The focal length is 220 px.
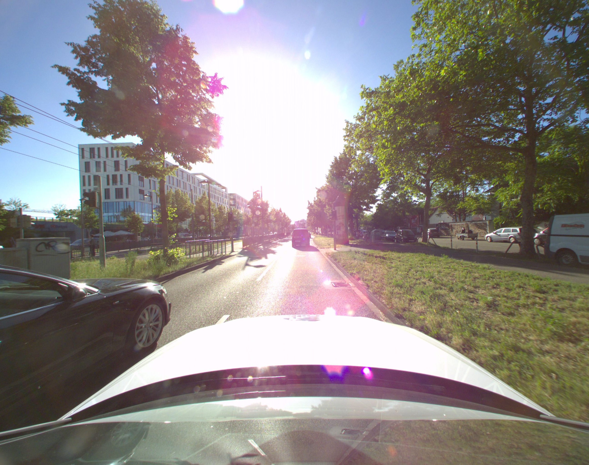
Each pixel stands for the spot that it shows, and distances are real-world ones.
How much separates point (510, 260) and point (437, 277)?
5.83m

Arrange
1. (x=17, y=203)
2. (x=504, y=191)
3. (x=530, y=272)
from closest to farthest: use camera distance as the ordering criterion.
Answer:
(x=530, y=272)
(x=504, y=191)
(x=17, y=203)

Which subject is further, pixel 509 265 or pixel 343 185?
pixel 343 185

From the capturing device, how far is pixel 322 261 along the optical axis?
11.5 m

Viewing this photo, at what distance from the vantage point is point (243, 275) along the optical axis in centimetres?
820

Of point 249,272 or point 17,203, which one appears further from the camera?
point 17,203

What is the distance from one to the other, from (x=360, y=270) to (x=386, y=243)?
17.3 meters

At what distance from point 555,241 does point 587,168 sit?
1812 centimetres

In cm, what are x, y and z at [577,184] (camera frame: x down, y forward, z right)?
(-378, 1806, 2283)

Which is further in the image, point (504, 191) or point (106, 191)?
point (106, 191)

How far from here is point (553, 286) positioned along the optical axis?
4568mm

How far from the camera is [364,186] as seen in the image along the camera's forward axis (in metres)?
22.0

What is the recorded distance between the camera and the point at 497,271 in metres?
6.13

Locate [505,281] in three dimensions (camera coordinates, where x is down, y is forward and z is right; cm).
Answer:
(116, 515, 482)

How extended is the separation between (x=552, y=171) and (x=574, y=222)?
17.5m

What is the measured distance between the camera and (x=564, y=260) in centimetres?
780

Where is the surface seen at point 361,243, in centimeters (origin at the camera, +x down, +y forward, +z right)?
(127, 2212, 629)

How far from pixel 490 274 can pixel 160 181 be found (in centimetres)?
1222

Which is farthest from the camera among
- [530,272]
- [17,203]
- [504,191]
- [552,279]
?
[17,203]

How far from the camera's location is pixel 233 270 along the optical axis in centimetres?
928

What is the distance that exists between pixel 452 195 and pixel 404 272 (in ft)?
104

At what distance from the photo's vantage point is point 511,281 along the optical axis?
16.4 ft

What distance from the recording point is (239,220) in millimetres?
60030
